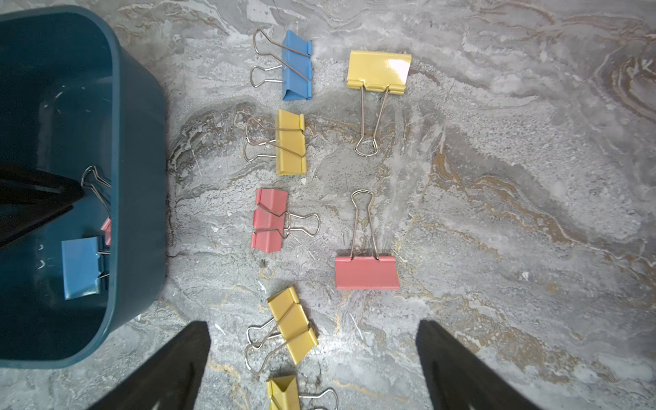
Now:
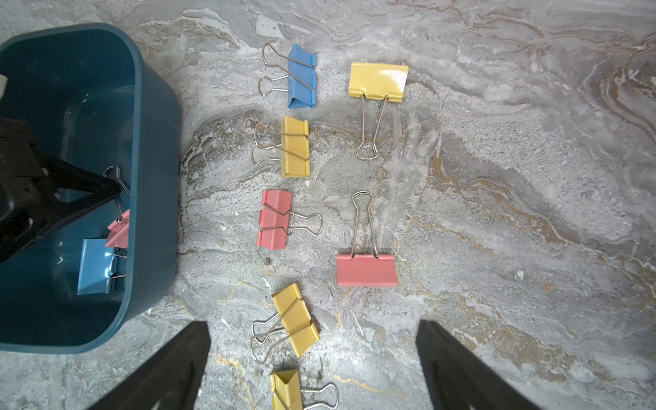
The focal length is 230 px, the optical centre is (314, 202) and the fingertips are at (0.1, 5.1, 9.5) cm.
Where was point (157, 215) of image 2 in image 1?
[142, 217]
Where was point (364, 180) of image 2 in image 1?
[364, 178]
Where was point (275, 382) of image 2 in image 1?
[272, 389]
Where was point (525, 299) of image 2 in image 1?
[529, 300]
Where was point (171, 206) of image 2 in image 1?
[160, 205]
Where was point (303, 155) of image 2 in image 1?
[299, 151]
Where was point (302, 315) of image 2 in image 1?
[300, 320]
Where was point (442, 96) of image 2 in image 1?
[446, 87]
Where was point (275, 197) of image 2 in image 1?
[270, 196]
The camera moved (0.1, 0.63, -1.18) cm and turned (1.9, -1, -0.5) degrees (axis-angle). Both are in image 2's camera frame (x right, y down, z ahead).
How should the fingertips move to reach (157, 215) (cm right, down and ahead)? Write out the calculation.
Same point in image 1: (142, 217)
Lens distortion: small
With the camera's turn undone = (142, 217) rotated by (-1.9, 1, 0.5) degrees = (148, 223)
Parallax in x = 148 - 157 = -9 px, too small to triangulate
Depth by eye ≈ 19.9 cm
Right of the camera = (x - centre x) * depth / focal length = (157 - 314) * 19.9 / 230 = -13.6 cm
Down from the camera = (y - centre y) * depth / focal length = (215 - 202) * 19.9 / 230 = 1.1 cm
From the fingertips = (right, down, depth) - fingertips = (-13.6, 1.1, 19.9) - (0.1, 5.1, 9.5) = (-13.7, -4.0, 10.4) cm
Between the fingers? no
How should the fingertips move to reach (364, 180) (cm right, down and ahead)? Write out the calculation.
Same point in image 1: (364, 178)
Lens distortion: small
With the camera's turn undone = (364, 178) rotated by (-1.9, 1, 0.5) degrees = (368, 186)
Parallax in y = 186 - 180 = 6 px, too small to triangulate
Depth by eye ≈ 22.0 cm
Right of the camera = (x - centre x) * depth / focal length = (364 - 314) * 22.0 / 230 = 4.8 cm
Down from the camera = (y - centre y) * depth / focal length = (180 - 202) * 22.0 / 230 = -2.1 cm
From the fingertips = (right, down, depth) - fingertips = (4.8, -2.1, 22.0) - (0.1, 5.1, 9.5) = (4.7, -7.2, 12.5) cm
Between the fingers? no
